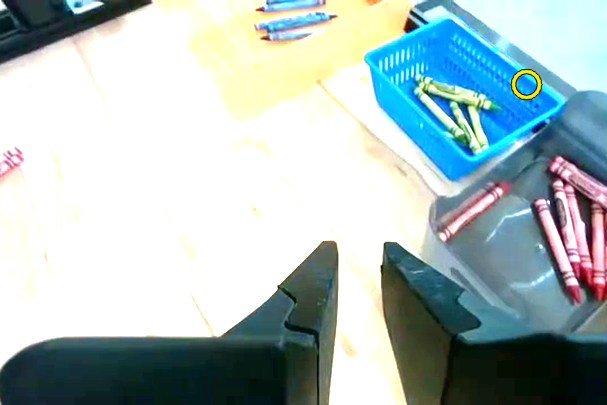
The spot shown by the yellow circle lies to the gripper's right.
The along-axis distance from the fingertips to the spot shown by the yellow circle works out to 25.4 cm.
